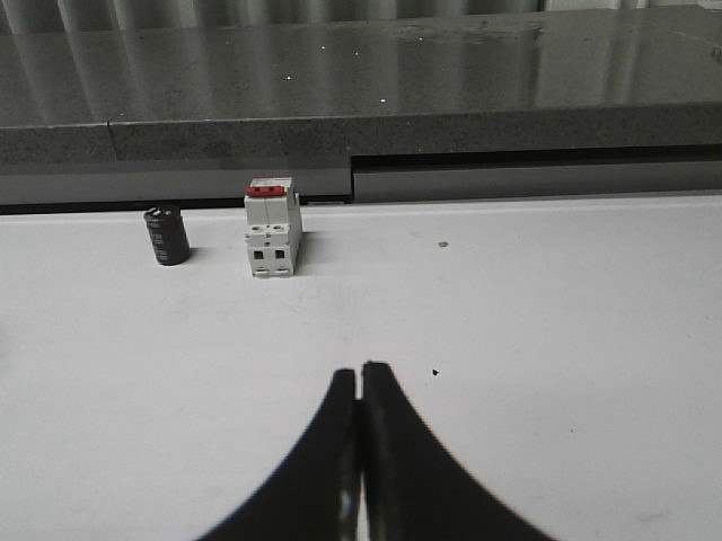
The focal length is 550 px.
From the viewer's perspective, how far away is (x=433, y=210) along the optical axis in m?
0.564

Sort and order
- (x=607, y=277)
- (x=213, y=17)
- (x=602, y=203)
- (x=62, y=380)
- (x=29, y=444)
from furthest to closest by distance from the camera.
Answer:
(x=213, y=17) → (x=602, y=203) → (x=607, y=277) → (x=62, y=380) → (x=29, y=444)

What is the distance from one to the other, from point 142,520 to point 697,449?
0.964 ft

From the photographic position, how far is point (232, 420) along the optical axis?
335 mm

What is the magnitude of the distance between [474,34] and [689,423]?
0.696m

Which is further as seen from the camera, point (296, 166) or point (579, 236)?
point (296, 166)

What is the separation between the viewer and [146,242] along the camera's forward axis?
1.743ft

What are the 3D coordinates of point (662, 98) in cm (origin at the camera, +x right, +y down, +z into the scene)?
(28.6, -14.9, 52.4)

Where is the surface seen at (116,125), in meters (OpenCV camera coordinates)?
(-0.226, -0.124, 0.526)

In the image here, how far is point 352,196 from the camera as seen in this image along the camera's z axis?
1.953ft

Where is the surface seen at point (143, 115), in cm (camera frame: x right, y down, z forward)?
(-20.9, -13.9, 54.8)

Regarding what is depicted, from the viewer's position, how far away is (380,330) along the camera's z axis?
40.1 cm

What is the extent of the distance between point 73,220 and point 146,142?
12.3 cm

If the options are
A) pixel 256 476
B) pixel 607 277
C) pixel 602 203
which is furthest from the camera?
pixel 602 203

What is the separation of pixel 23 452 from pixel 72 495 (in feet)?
0.168

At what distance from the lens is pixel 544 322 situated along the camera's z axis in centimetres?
40.1

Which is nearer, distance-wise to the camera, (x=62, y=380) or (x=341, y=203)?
(x=62, y=380)

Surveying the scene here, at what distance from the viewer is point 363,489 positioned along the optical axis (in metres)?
0.100

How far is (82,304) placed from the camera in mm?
448

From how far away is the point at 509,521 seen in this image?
6.3cm

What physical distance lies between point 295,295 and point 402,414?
14.16 inches

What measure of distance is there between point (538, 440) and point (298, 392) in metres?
0.146

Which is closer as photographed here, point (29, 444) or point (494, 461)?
point (494, 461)
